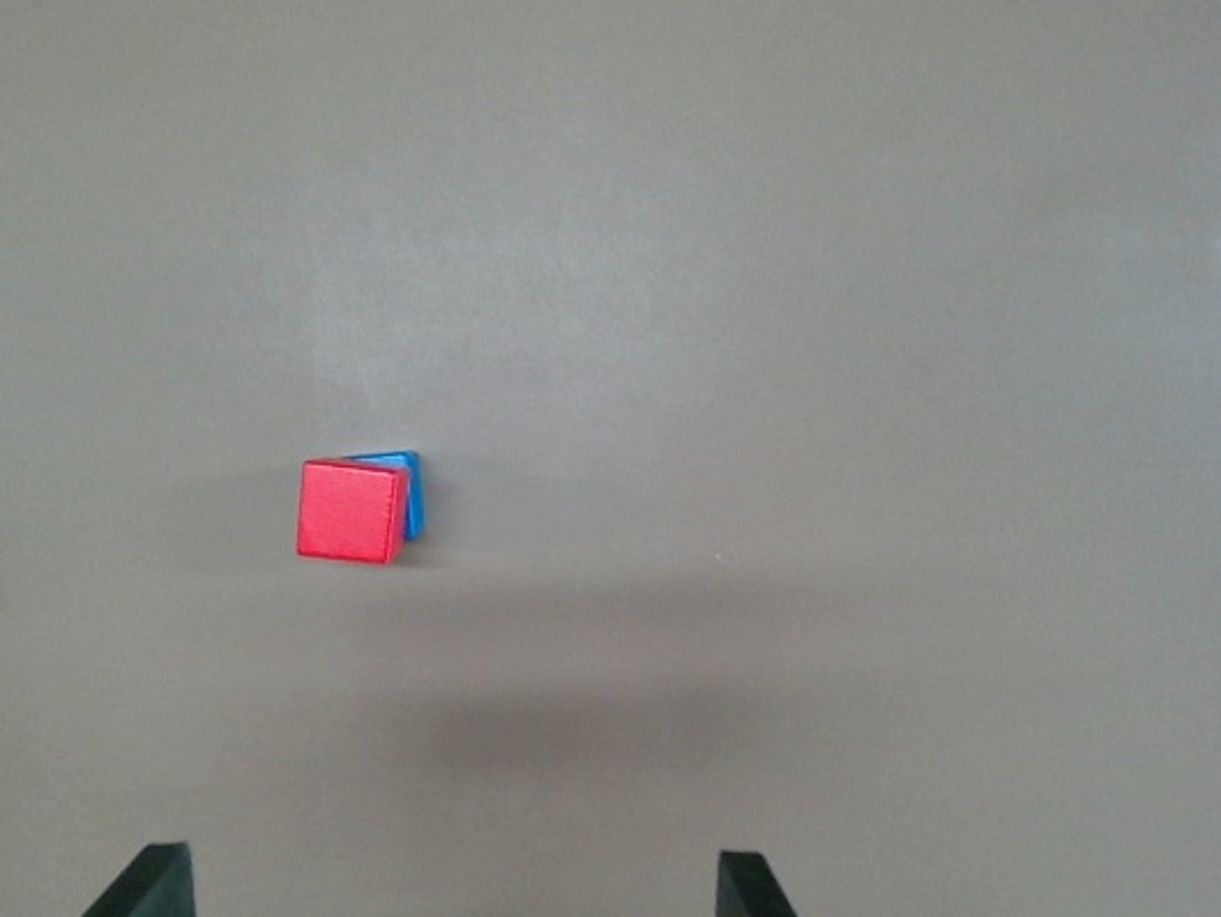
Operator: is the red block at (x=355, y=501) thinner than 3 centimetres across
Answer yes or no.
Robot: no
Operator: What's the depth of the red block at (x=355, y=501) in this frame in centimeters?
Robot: 45.2
